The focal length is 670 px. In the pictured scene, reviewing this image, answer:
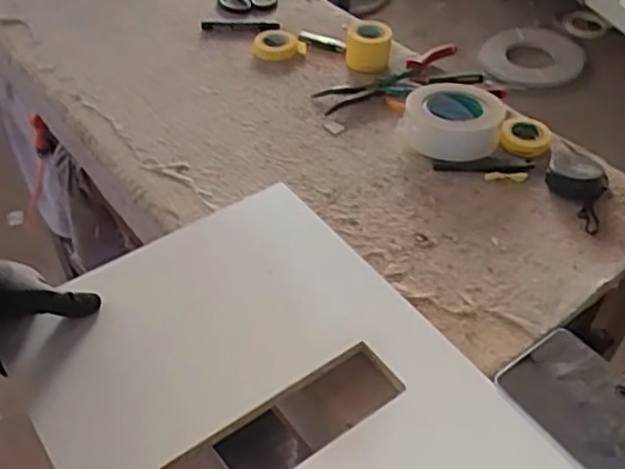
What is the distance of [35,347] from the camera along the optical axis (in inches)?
24.72

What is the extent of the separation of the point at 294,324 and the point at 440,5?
227.6 centimetres

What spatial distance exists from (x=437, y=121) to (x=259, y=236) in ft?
0.920

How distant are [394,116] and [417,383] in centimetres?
39.4

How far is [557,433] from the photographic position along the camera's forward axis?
1.887 ft

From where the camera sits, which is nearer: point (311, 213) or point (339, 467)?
point (339, 467)

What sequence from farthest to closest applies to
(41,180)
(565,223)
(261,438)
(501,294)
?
1. (41,180)
2. (261,438)
3. (565,223)
4. (501,294)

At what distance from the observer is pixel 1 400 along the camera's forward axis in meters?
0.575

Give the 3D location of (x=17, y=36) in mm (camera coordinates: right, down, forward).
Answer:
(-460, -308, 1039)

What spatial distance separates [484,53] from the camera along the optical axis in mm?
2398

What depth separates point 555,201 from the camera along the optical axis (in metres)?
0.803

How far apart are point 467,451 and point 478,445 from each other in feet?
0.035

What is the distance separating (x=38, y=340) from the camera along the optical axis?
0.631 m

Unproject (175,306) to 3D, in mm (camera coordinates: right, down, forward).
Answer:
(-136, 72, 661)

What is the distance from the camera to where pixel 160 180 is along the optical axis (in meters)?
0.825

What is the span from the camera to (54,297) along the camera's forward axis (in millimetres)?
616

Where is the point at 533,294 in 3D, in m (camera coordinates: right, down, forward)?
(0.231, 0.063, 0.698)

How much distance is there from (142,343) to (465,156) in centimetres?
45.3

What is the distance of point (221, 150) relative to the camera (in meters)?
0.854

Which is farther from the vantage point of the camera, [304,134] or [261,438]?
[261,438]

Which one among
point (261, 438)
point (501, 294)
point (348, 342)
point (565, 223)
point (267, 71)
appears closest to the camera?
point (348, 342)

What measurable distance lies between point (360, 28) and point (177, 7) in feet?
1.088

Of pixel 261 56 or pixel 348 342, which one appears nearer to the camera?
pixel 348 342
